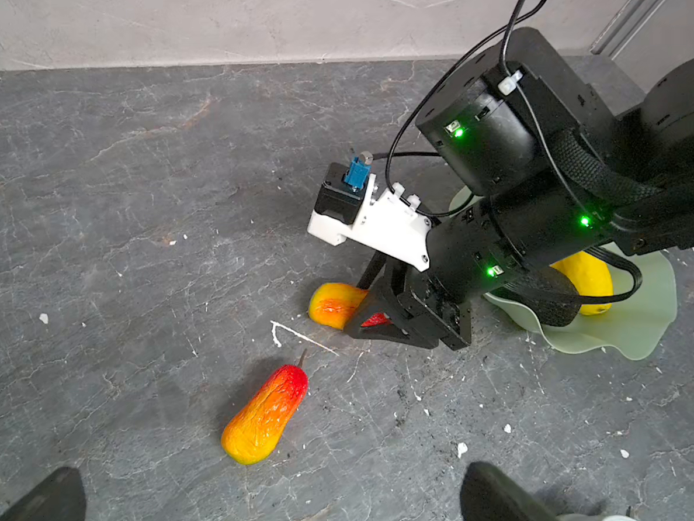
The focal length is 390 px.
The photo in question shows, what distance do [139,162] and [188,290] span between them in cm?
16.4

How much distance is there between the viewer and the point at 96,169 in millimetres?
388

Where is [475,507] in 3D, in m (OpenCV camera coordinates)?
(0.028, 0.053, 0.095)

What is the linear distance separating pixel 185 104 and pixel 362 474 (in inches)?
17.26

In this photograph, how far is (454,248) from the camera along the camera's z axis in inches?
11.47

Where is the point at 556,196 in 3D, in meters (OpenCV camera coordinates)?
(0.114, -0.033, 0.250)

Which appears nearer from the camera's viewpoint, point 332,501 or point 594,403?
point 332,501

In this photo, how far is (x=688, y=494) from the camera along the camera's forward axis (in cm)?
40.9

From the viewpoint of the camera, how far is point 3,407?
0.259 m

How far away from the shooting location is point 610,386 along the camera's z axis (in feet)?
1.462

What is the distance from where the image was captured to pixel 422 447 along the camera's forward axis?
13.81 inches

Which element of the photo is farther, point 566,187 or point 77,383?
point 77,383

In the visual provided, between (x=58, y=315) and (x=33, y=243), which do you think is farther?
(x=33, y=243)

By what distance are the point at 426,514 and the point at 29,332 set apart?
1.167 ft

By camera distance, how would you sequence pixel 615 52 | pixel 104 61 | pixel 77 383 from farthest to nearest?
pixel 615 52 > pixel 104 61 > pixel 77 383

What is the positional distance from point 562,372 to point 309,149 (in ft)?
1.164

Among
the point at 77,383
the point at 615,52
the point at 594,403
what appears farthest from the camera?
the point at 615,52

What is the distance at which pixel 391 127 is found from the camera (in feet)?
1.868

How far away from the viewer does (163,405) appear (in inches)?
11.73

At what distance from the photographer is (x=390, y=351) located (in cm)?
38.7

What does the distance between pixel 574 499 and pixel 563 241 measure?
0.781ft

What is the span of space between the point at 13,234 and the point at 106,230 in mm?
84

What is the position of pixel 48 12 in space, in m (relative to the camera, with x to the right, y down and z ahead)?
(-0.345, -0.269, 0.404)
